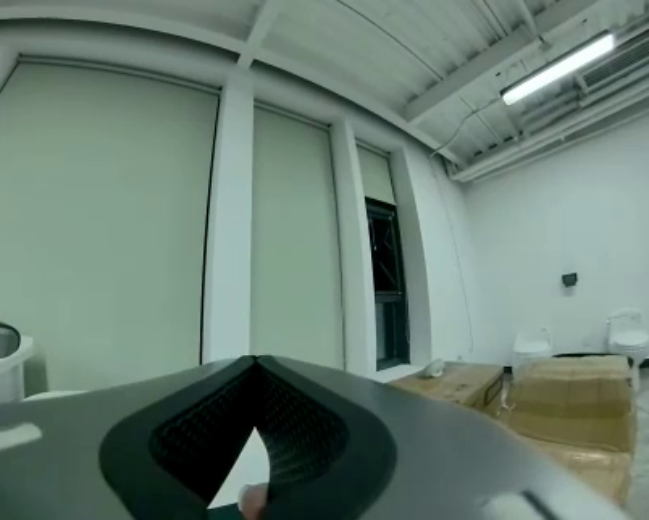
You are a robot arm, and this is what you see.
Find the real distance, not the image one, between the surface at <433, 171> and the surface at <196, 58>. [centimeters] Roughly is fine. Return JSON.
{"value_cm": 237}
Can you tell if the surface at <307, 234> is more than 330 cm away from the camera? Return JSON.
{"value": false}
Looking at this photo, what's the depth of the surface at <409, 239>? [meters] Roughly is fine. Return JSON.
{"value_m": 2.15}
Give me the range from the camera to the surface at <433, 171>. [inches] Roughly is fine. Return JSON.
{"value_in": 96}
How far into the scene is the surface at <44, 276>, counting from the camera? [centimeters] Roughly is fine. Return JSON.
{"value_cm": 66}
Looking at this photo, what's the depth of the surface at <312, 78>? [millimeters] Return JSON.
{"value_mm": 1458}
